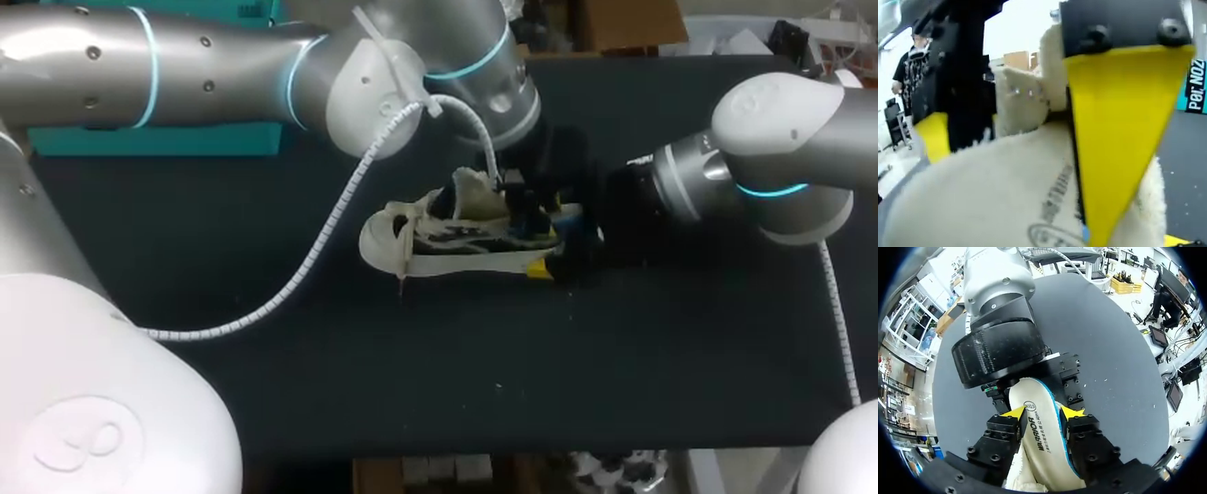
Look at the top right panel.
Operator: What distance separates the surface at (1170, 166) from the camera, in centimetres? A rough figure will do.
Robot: Roughly 15 cm.
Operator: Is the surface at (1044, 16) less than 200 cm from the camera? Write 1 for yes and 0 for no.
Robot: 0
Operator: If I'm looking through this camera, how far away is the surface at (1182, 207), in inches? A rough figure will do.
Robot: Roughly 4 in.
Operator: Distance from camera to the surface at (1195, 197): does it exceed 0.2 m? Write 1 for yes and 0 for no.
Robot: 0
